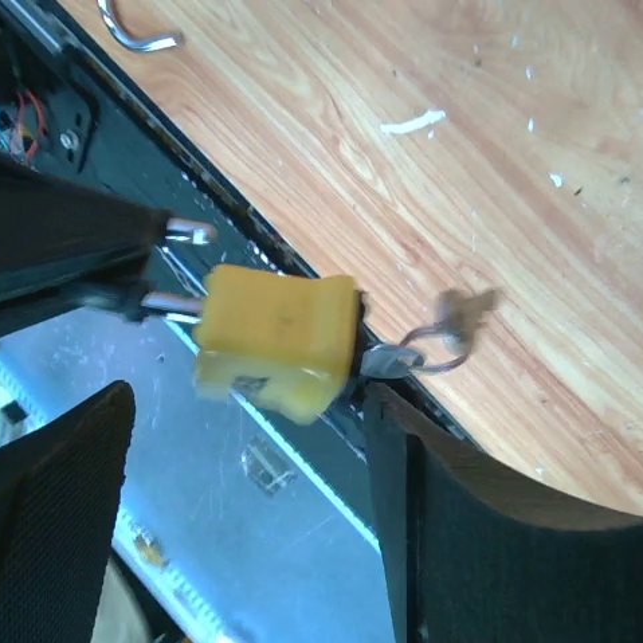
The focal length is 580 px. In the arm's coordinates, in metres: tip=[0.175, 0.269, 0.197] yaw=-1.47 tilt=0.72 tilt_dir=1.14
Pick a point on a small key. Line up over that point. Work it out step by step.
Small key: pixel (383, 368)
Spot straight below the gripper: (491, 206)
Error right in the image ~ 0.027 m, after correcting for the viewing angle (in raw pixels, the point is left of the landing spot)
Error up in the image ~ 0.008 m, after correcting for the viewing angle (in raw pixels, the point is below the landing spot)
Image right, in the arm's axes = (cos(yaw), sin(yaw)) = (cos(-1.47), sin(-1.47)) = (0.101, -0.995)
Image up, in the arm's axes = (-sin(yaw), cos(yaw)) = (0.995, 0.101)
Move = error right * image right + error up * image up = 0.027 * (0.101, -0.995) + 0.008 * (0.995, 0.101) = (0.011, -0.026) m
Goal = tip + move = (0.175, 0.269) + (0.011, -0.026) = (0.186, 0.243) m
Distance to move = sqrt(0.011**2 + (-0.026)**2) = 0.028 m
Already lined up (within 0.02 m)? 0.028 >= 0.02, so no
